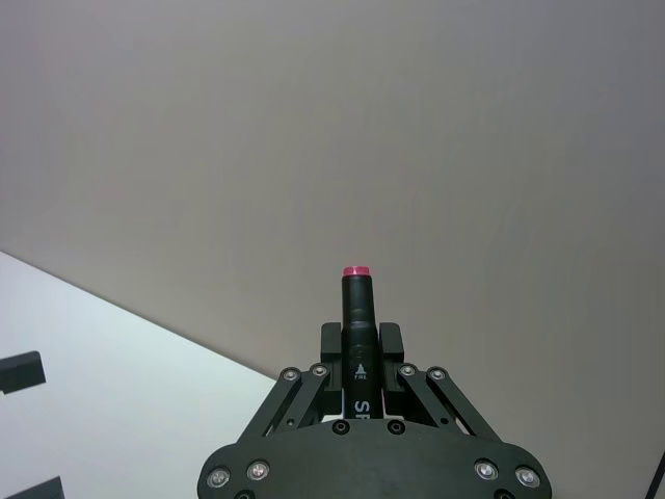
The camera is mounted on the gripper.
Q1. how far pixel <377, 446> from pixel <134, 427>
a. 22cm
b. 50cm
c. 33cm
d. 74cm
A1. c

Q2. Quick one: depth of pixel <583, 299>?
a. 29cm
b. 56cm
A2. a

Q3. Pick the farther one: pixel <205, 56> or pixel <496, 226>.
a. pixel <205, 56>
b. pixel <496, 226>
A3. a

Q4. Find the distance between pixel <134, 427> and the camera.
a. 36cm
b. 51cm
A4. a

